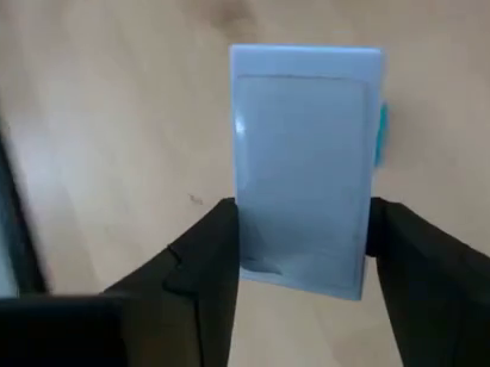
[request] Are the gripper fingertips closer than 40 mm to the flat light grey block at (304, 176)? Answer yes or no.
[reply] Yes
